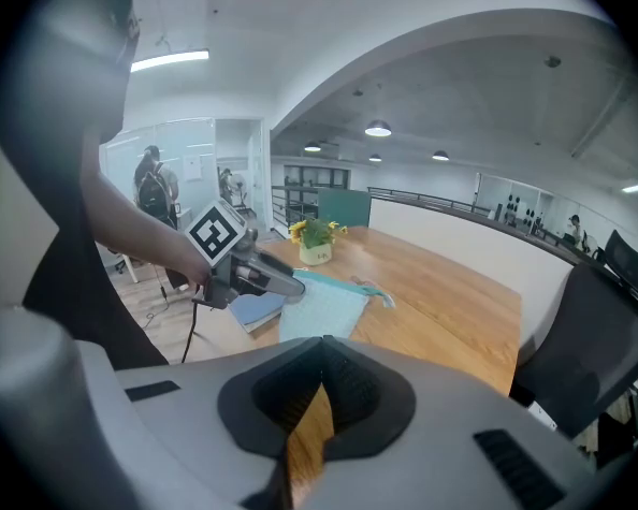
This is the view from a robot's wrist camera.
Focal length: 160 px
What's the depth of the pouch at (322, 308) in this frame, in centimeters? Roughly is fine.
27 cm
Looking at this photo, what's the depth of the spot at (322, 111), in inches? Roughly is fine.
120 in
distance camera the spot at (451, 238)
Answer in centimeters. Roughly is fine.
63 cm
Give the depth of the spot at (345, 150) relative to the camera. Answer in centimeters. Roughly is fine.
443 cm
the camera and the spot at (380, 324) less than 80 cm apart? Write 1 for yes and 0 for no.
1
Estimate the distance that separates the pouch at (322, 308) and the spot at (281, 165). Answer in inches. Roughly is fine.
196 in
